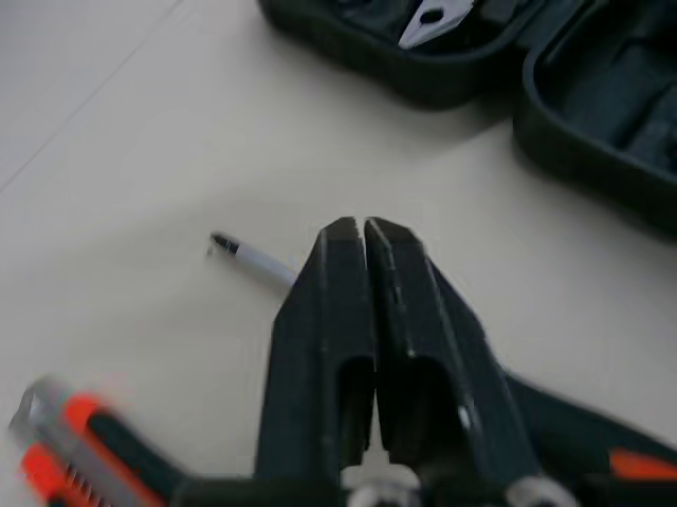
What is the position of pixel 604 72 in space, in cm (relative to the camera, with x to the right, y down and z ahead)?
(10.3, -7.1, 16.1)

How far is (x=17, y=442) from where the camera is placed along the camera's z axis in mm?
140

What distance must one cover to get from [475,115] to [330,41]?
78 mm

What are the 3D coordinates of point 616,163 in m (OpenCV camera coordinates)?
(0.091, -0.029, 0.135)

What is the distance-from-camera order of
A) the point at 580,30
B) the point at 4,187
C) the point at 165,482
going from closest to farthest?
the point at 165,482 → the point at 580,30 → the point at 4,187

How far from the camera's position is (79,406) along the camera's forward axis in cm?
14.2

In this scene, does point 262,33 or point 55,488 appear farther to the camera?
point 262,33

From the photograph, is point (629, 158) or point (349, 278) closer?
point (349, 278)

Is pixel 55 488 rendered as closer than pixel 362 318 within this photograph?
No

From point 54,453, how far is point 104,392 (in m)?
0.023

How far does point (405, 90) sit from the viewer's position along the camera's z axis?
0.589 feet

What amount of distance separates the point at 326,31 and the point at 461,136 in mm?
84

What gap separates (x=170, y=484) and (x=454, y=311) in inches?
4.30

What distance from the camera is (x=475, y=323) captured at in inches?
2.48

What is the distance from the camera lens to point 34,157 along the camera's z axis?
0.224m

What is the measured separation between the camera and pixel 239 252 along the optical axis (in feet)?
0.538

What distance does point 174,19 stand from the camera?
0.272m

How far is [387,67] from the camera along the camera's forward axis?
179 millimetres

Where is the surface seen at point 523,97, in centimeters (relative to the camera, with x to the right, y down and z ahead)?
(6.9, -5.8, 15.6)

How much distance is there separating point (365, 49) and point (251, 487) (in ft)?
0.586

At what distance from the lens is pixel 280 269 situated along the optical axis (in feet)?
0.514

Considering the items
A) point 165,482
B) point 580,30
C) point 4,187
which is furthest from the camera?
point 4,187
